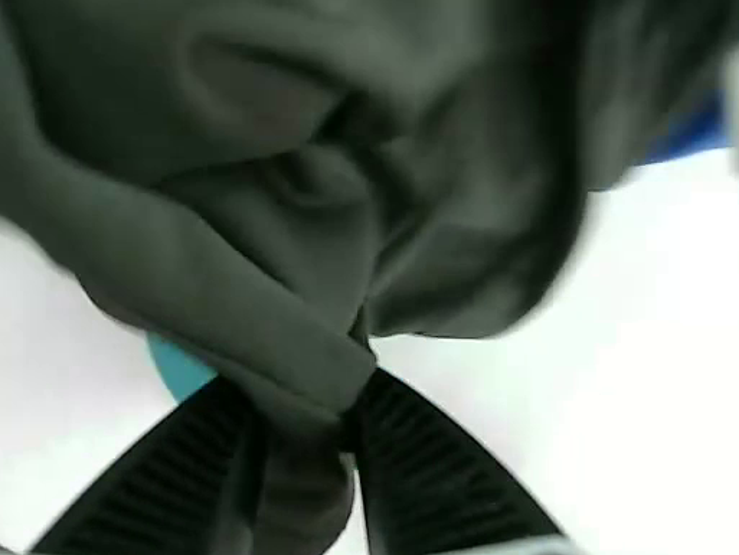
What's the camera depth reading for pixel (716, 183), in centimetres? 18.3
What depth does the camera see pixel (399, 528) at, in centimetres? 8.5
Find the depth of pixel (12, 456). I need it in centimetres. 22.6
